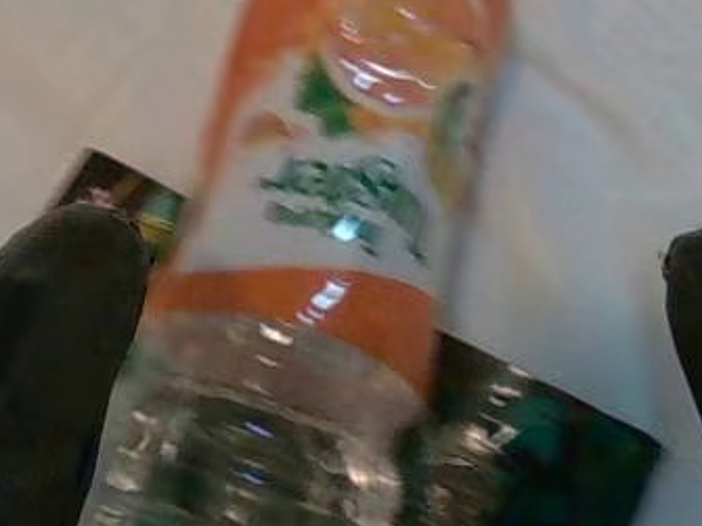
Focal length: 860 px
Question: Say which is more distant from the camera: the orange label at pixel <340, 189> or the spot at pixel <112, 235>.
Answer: The orange label at pixel <340, 189>, I'd say.

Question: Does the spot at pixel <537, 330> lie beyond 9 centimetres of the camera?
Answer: Yep.

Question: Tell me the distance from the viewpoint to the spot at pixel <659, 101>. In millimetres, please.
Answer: It's roughly 201 millimetres from the lens.

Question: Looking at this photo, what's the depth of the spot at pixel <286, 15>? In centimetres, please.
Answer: It's 16.5 centimetres away.

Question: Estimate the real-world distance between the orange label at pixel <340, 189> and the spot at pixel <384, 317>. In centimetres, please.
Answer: About 2.4 centimetres, straight-line.

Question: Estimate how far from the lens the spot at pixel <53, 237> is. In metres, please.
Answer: It's roughly 0.089 metres from the lens.

